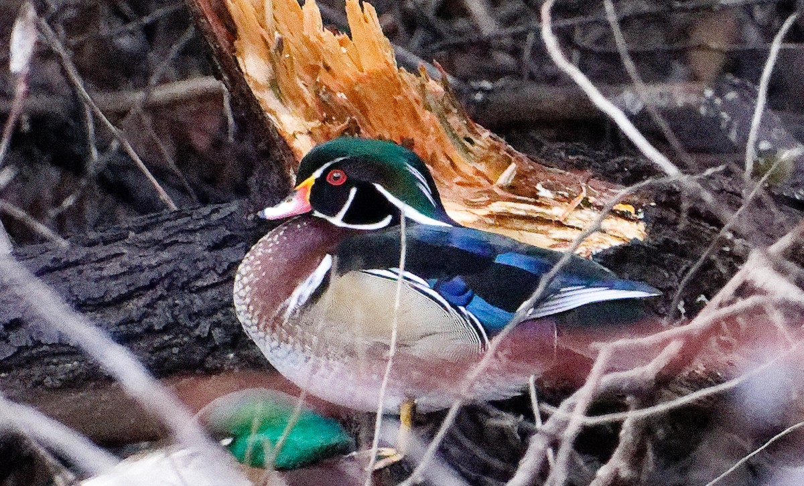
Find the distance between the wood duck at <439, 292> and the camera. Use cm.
The wood duck at <439, 292> sits about 99.8 centimeters away.
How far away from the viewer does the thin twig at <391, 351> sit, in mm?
I'd say 909 millimeters.
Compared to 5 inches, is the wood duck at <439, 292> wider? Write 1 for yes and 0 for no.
1
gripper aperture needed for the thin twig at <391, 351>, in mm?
Close to 4 millimeters.
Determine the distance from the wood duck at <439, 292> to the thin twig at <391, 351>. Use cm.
About 10.2 centimeters, straight-line.
